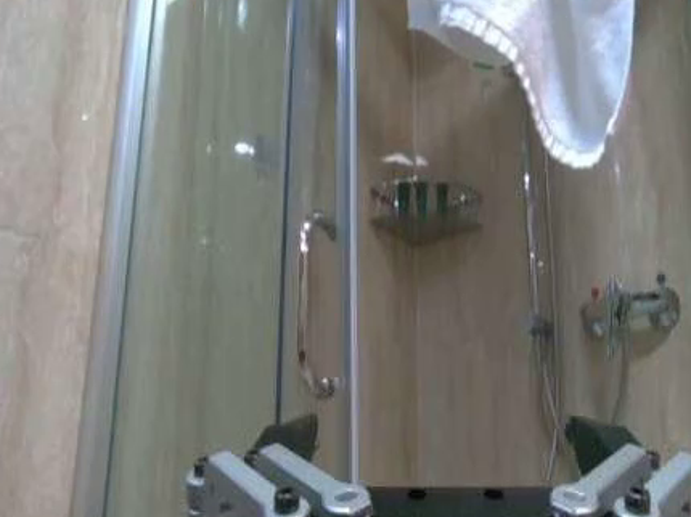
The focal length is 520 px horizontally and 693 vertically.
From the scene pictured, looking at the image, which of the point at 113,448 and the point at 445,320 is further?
the point at 445,320

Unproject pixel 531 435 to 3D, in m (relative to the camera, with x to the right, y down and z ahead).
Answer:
(0.418, 0.300, 1.130)

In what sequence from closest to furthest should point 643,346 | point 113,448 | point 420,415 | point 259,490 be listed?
point 259,490 < point 113,448 < point 643,346 < point 420,415

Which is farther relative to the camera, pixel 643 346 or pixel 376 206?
pixel 376 206

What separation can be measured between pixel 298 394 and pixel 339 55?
31.8 cm

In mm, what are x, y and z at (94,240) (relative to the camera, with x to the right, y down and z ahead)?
(-361, -20, 818)

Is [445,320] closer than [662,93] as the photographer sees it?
No

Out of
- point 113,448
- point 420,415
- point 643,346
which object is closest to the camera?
point 113,448

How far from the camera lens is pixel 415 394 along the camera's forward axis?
1.33 m

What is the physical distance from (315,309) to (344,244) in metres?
0.06

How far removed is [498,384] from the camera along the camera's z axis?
3.950 feet

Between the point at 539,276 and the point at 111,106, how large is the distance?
90.0 cm

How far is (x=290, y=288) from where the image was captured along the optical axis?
1.970 feet

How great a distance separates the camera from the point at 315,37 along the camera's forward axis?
687mm

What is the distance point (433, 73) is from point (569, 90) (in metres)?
1.07

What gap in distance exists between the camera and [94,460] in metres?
0.74

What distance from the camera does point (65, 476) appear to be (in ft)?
2.44

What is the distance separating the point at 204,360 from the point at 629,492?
0.67 m

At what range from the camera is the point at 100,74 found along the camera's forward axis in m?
0.87

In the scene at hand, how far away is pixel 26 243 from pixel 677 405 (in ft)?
3.66

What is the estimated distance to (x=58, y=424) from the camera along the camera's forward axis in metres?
0.75

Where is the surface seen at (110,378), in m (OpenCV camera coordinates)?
(-0.317, 0.123, 0.767)

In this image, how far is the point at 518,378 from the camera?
1176 millimetres
